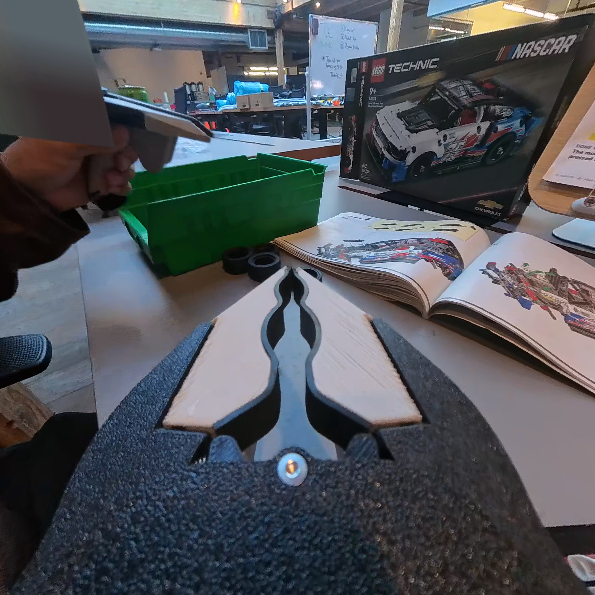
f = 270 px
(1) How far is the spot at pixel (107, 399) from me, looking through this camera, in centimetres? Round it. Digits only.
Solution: 22
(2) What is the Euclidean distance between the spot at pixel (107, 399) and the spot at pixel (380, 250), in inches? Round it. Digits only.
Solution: 13
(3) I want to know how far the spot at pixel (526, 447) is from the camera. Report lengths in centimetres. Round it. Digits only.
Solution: 18
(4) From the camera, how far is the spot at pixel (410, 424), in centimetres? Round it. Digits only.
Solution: 6
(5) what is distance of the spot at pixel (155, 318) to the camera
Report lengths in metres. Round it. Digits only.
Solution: 0.30
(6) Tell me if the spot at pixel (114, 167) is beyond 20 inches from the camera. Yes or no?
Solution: no
